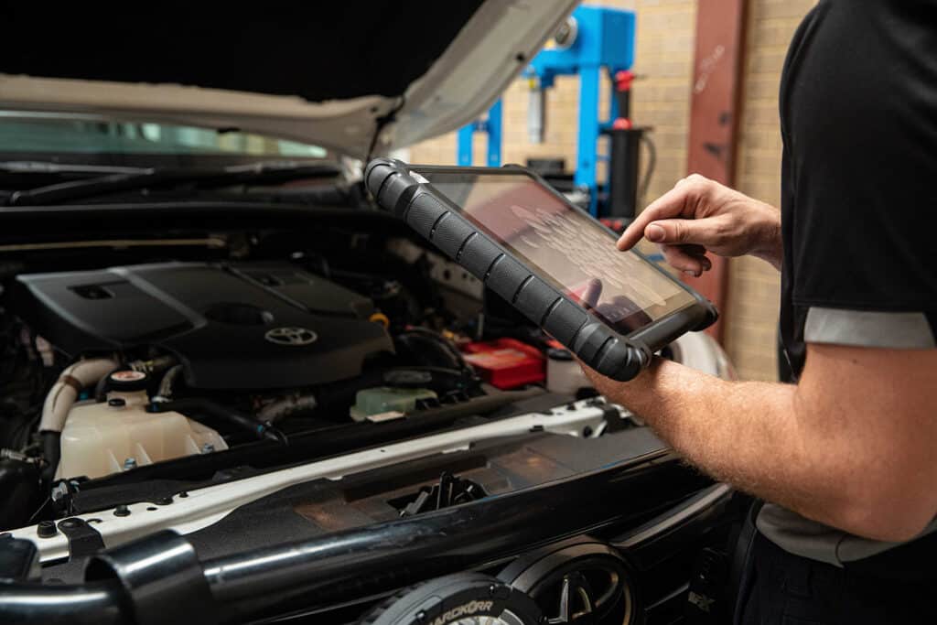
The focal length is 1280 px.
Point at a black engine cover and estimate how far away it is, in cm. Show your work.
Position in the image: (210, 318)
Edge pixels: (11, 299), (391, 341)
Apparent span = √((391 − 11)² + (341 − 299)²) = 382 px
Physical span ≈ 52.0 cm
Depth = focal length × physical span / apparent span = 1280 × 52.0 / 382 = 174.2 cm
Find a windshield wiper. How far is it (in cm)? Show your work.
Position in the image: (172, 178)
Edge pixels: (9, 198), (339, 167)
Apparent span = √((339 − 9)² + (198 − 167)²) = 331 px
Physical span ≈ 54.2 cm
Depth = focal length × physical span / apparent span = 1280 × 54.2 / 331 = 209.6 cm
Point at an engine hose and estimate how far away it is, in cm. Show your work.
Position in the image: (220, 415)
Edge pixels: (152, 402), (285, 435)
Apparent span = √((285 − 152)² + (435 − 402)²) = 137 px
Physical span ≈ 17.0 cm
Depth = focal length × physical span / apparent span = 1280 × 17.0 / 137 = 158.8 cm
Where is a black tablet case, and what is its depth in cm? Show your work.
Position in the image: (522, 279)
Edge pixels: (364, 175), (651, 352)
Apparent span = √((651 − 364)² + (352 − 175)²) = 337 px
Physical span ≈ 32.6 cm
Depth = focal length × physical span / apparent span = 1280 × 32.6 / 337 = 123.8 cm
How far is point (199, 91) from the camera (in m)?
2.016
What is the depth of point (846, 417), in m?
1.124
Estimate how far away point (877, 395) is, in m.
1.110
